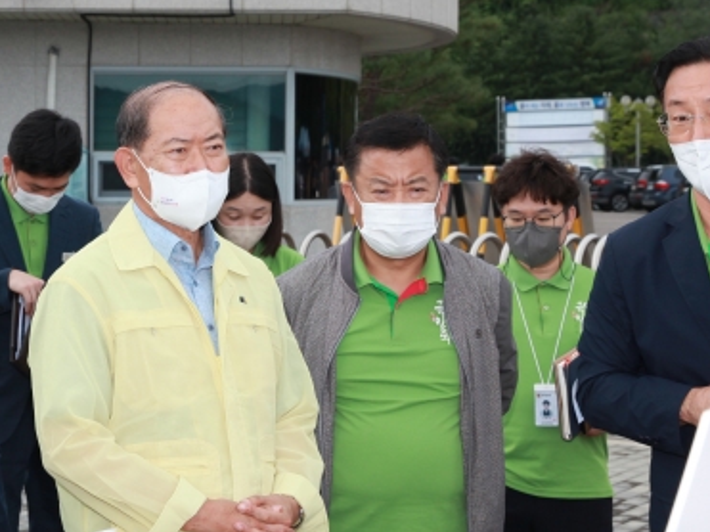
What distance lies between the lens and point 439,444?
378 cm

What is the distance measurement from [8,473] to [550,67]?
63.6 m

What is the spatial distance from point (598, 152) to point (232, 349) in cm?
3569

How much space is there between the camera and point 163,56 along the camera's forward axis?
18951 millimetres

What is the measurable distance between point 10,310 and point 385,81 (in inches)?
1262

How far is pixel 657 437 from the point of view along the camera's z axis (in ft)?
11.0

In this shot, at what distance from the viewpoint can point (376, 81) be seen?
119 ft

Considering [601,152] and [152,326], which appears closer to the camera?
[152,326]

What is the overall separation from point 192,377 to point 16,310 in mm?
1948

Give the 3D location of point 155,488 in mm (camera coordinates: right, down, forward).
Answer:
(-421, 472, 2956)

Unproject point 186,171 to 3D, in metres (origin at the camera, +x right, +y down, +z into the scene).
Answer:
(-0.40, -0.22, 3.28)

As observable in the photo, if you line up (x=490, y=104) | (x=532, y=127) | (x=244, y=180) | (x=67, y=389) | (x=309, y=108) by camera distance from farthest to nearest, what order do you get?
(x=490, y=104), (x=532, y=127), (x=309, y=108), (x=244, y=180), (x=67, y=389)

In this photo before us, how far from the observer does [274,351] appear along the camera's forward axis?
10.9 feet

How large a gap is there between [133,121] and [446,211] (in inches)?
441

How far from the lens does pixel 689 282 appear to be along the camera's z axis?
11.5 feet

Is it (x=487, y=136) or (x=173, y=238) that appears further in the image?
(x=487, y=136)

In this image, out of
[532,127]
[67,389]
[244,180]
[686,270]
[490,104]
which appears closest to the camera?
[67,389]

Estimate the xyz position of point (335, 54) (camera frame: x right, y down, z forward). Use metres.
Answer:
(-0.28, -3.09, 20.39)

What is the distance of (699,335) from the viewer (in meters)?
3.46

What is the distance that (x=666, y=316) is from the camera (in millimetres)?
3502

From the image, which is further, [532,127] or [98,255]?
[532,127]

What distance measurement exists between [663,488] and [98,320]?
1483mm

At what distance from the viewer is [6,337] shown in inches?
203
